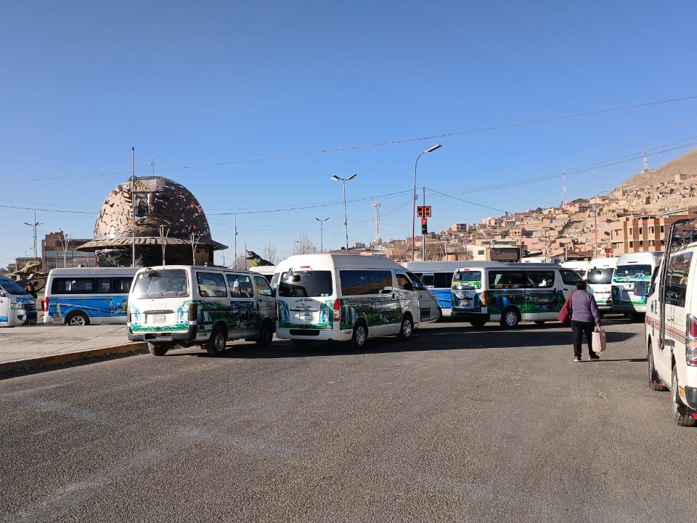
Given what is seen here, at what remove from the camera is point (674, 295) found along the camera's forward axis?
24.0ft

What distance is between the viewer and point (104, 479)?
5153mm

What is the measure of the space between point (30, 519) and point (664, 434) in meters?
6.04

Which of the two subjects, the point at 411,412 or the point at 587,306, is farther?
the point at 587,306

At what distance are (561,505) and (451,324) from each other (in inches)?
833

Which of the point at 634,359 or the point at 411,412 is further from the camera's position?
the point at 634,359

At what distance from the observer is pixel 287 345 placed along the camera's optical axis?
1751cm

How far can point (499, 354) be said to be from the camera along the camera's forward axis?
47.7ft

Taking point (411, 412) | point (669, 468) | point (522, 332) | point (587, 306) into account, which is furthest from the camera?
point (522, 332)

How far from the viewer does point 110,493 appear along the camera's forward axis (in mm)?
4793

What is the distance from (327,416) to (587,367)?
21.2 ft

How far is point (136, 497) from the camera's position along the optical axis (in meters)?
4.70

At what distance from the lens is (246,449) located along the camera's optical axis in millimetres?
6153

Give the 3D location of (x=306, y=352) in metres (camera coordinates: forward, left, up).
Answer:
(15.31, 0.99, -2.15)

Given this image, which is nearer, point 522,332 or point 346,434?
point 346,434

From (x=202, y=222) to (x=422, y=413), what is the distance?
6596 centimetres

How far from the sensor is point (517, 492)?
196 inches

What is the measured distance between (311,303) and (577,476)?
10.3 metres

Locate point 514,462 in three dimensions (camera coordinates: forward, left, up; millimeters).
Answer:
(5812, -1451, -1764)

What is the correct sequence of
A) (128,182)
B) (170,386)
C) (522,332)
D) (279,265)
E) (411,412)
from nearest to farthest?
(411,412), (170,386), (279,265), (522,332), (128,182)

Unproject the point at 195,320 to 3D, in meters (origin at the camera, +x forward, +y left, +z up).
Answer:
(13.66, 3.26, -1.26)

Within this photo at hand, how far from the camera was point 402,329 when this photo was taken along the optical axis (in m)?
18.0

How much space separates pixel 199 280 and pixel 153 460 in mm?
8622
